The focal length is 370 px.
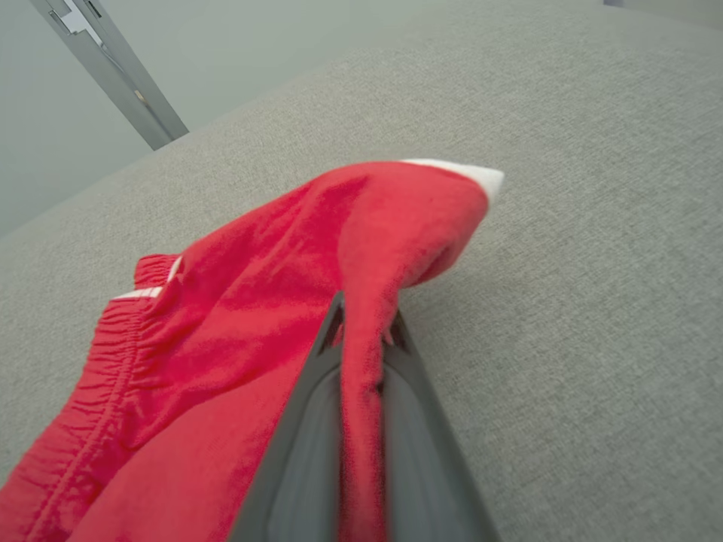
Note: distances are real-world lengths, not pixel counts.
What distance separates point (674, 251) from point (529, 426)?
0.299 ft

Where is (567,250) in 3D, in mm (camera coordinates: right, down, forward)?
(86, -9, 157)

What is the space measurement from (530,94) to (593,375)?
0.176m

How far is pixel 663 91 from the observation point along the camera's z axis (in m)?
0.198

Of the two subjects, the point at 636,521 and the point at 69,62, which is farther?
the point at 69,62

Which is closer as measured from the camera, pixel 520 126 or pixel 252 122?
pixel 520 126

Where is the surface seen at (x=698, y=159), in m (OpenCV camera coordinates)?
(0.152, -0.050, 0.166)

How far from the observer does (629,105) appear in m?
0.198

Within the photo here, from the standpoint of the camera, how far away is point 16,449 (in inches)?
6.61

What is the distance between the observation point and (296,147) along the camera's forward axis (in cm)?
26.4

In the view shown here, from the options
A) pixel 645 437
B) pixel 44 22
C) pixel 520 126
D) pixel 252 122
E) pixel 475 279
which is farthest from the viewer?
pixel 44 22

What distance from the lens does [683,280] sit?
0.453 feet

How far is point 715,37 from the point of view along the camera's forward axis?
0.219m

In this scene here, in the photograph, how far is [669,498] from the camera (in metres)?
0.105

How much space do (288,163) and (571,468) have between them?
0.736 feet

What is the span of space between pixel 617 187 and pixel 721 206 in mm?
39

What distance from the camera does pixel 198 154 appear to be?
312mm

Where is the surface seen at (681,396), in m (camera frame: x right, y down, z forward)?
(0.102, 0.040, 0.118)

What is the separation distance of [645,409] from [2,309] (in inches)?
14.58

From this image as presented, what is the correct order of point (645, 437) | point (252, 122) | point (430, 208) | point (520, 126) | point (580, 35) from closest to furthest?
point (430, 208) → point (645, 437) → point (520, 126) → point (580, 35) → point (252, 122)

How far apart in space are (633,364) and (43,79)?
2.547ft

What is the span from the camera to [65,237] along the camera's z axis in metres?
0.290
